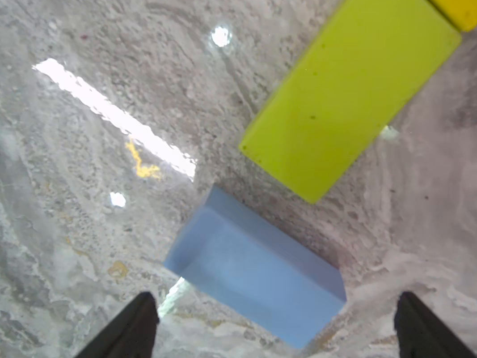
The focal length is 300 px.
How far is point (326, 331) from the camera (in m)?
0.13
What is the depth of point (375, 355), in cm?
13.4
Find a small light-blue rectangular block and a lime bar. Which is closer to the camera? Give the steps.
Small light-blue rectangular block: at (240, 260), depth ≈ 10.2 cm
Lime bar: at (386, 40), depth ≈ 7.8 cm
Comparison: 7.8 < 10.2
Answer: lime bar
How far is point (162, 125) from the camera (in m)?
0.10
